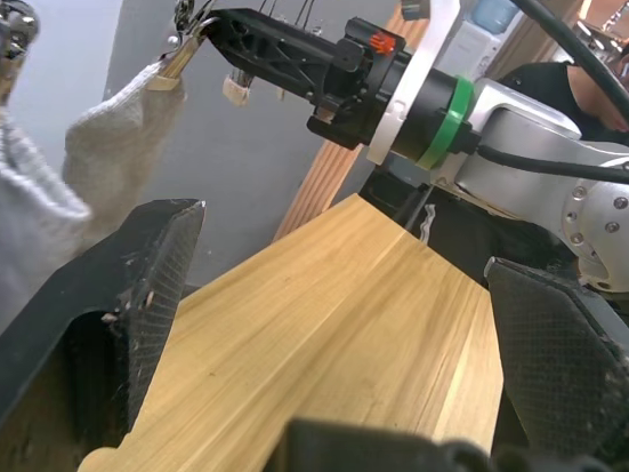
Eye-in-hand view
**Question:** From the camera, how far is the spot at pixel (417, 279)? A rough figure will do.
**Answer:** 537 mm.

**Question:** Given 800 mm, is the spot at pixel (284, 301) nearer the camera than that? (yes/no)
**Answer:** Yes.

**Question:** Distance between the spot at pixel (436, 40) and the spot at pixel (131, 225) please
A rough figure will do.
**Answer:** 148 mm.

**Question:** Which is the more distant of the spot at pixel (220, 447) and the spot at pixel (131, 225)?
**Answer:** The spot at pixel (220, 447).

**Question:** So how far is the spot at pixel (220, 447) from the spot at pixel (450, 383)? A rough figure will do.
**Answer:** 217 mm.

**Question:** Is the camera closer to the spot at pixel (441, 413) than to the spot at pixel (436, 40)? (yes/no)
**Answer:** No.

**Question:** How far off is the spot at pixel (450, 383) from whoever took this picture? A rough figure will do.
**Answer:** 422 mm.

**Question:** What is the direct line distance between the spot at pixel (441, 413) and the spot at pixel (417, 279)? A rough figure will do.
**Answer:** 177 mm.

